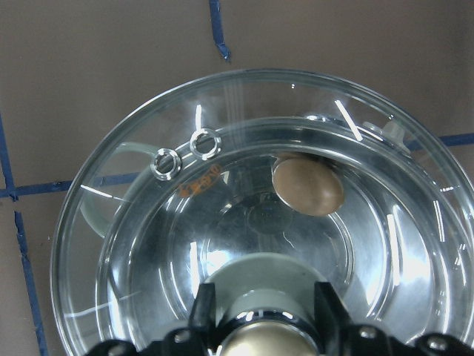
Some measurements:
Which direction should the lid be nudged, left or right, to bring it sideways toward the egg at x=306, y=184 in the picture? Right.
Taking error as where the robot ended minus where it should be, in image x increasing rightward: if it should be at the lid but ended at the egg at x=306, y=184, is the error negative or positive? Positive.
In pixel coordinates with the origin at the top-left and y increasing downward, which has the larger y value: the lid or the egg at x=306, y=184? The lid.
